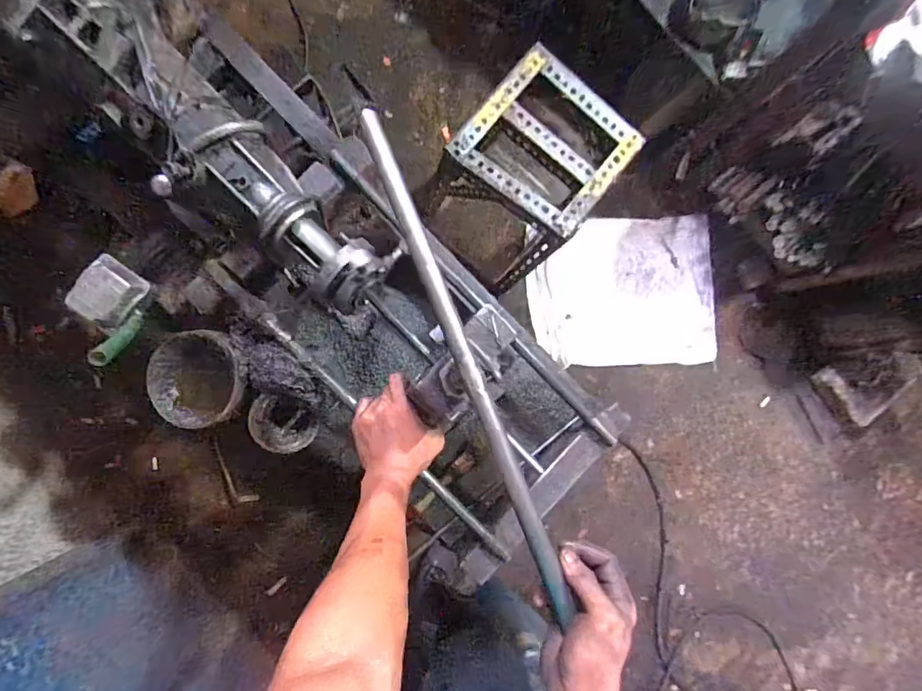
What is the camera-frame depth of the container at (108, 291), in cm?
59.0
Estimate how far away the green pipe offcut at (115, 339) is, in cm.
56.0
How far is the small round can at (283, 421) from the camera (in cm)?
61.1
